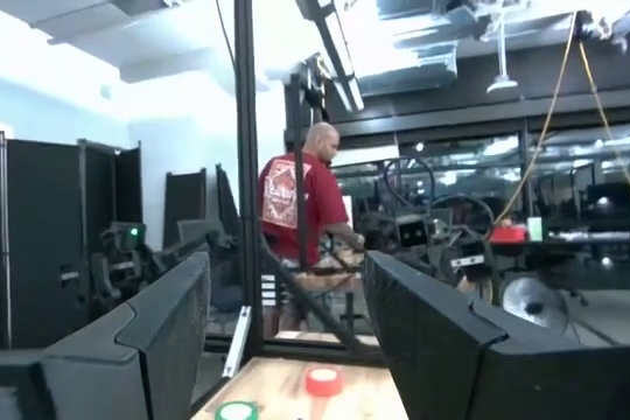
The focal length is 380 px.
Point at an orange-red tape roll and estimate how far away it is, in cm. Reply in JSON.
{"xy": [324, 380], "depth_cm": 62.5}
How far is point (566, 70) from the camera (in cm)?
419.7
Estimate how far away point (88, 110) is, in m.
4.054
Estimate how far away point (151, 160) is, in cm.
419.9
